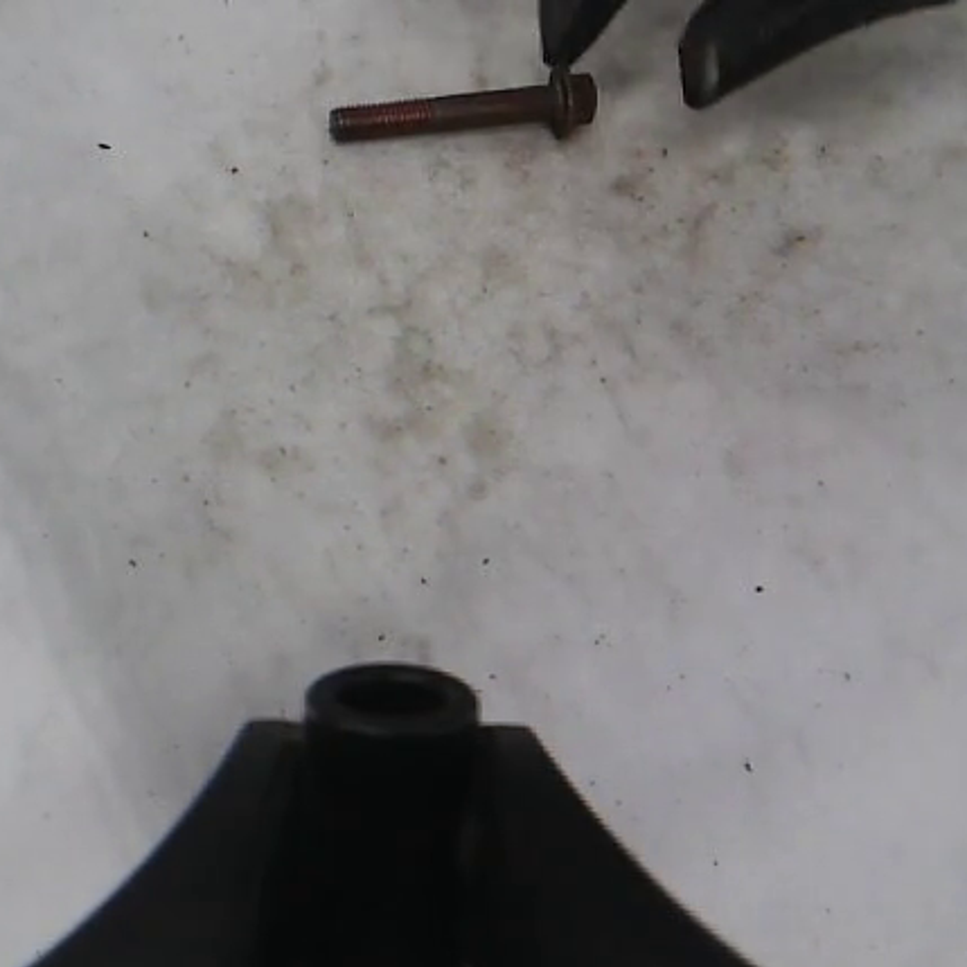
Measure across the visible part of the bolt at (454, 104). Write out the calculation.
Real span ≈ 7.1 cm
Endpoints: (347, 106), (595, 103)
Span in the image = √((595 − 347)² + (106 − 103)²) = 248 px
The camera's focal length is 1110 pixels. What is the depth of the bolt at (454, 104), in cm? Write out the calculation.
Distance from the camera = focal length × real span ÷ span in the image = 1110 × 7.1 ÷ 248 = 31.8 cm
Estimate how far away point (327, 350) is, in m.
0.296
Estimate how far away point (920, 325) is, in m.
0.327
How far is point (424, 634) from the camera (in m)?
0.279
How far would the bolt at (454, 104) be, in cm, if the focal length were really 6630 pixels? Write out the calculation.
Distance from the camera = focal length × real span ÷ span in the image = 6630 × 7.1 ÷ 248 = 189.8 cm
